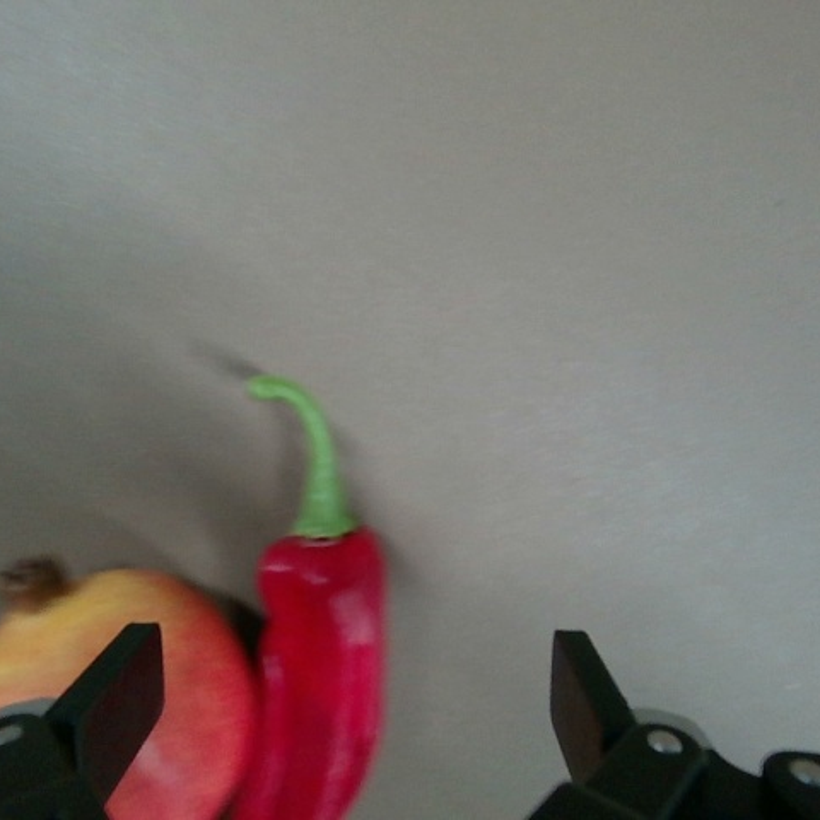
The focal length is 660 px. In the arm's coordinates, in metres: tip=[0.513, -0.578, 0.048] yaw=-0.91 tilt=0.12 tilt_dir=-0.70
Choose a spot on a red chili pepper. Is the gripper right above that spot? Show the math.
Red chili pepper: pixel (316, 667)
Spot straight below the gripper: (356, 646)
Error right in the image ≈ -0.011 m
Error up in the image ≈ -0.004 m
Image right, in the arm's axes = (cos(yaw), sin(yaw)) = (cos(-0.91), sin(-0.91)) = (0.614, -0.790)
Image up, in the arm's axes = (-sin(yaw), cos(yaw)) = (0.790, 0.614)
Move = error right · image right + error up · image up = -0.011 · (0.614, -0.790) + (-0.004) · (0.790, 0.614) = (-0.010, 0.006) m
Goal = tip + move = (0.513, -0.578) + (-0.010, 0.006) = (0.503, -0.572) m
Distance to move = √((-0.010)² + 0.006²) = 0.012 m
Lined up (within 0.02 m)? 0.012 < 0.02, so yes
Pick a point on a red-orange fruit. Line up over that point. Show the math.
Red-orange fruit: pixel (197, 704)
Spot straight below the gripper: (356, 646)
Error right in the image ≈ -0.040 m
Error up in the image ≈ -0.006 m
Image right, in the arm's axes = (cos(yaw), sin(yaw)) = (cos(-0.91), sin(-0.91)) = (0.614, -0.790)
Image up, in the arm's axes = (-sin(yaw), cos(yaw)) = (0.790, 0.614)
Move = error right · image right + error up · image up = -0.040 · (0.614, -0.790) + (-0.006) · (0.790, 0.614) = (-0.029, 0.028) m
Goal = tip + move = (0.513, -0.578) + (-0.029, 0.028) = (0.484, -0.550) m
Distance to move = √((-0.029)² + 0.028²) = 0.040 m
Lined up already (within 0.02 m)? 0.040 ≥ 0.02, so no
